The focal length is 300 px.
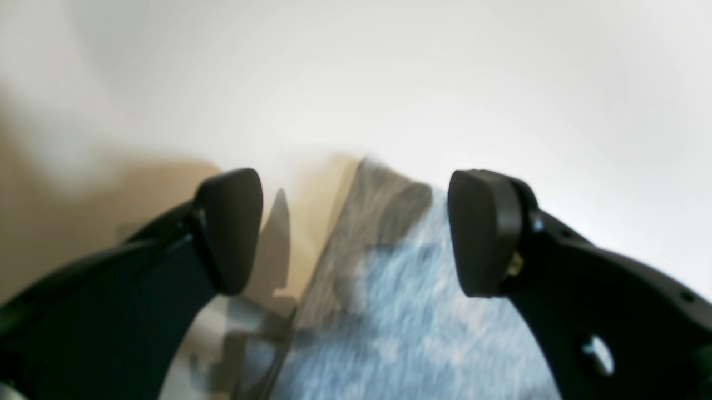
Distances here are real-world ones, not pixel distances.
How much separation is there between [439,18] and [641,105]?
104 mm

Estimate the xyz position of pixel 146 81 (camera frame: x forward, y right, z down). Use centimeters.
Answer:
(14.3, -10.3, -5.8)

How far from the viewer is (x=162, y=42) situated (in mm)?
143

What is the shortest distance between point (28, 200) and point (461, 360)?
0.216 metres

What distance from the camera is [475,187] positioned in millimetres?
81

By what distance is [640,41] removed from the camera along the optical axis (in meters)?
0.141

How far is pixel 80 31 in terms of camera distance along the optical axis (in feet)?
0.465

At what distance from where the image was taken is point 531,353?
0.136 meters

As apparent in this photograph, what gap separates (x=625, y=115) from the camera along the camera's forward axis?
141 mm

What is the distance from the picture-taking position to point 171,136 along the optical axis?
0.143 m

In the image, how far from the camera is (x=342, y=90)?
14.2cm

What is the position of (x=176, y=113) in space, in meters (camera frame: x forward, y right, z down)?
(0.143, -0.089, -0.043)

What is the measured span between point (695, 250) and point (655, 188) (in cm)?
3.5

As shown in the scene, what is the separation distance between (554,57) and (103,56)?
8.44 inches

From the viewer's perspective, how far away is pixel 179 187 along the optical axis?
0.470ft

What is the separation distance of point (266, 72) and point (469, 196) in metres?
0.113

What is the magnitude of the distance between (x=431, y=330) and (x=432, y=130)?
0.300 ft

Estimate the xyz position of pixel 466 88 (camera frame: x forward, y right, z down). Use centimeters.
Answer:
(14.2, 4.9, -5.4)
